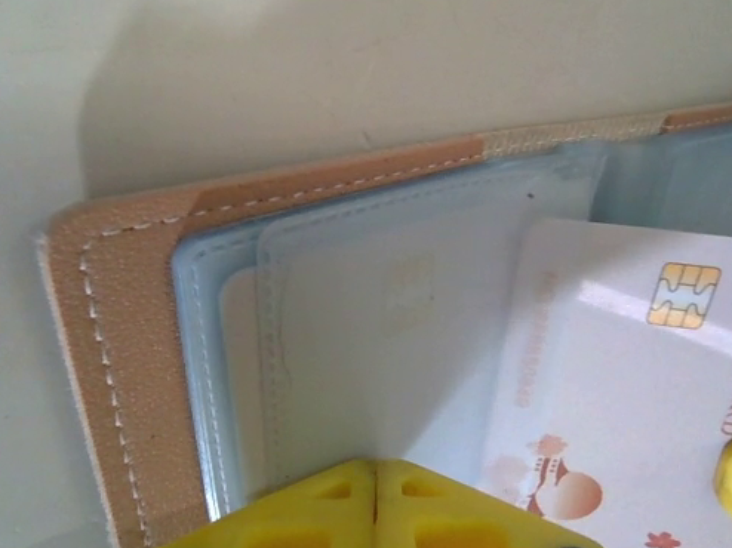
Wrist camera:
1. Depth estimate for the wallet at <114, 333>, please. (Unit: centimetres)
6.2
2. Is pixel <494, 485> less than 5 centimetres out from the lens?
No.
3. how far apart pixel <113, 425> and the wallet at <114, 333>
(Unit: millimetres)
12
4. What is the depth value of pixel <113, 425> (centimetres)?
6.6
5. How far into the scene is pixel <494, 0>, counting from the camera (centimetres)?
7.5
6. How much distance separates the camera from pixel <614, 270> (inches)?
3.7
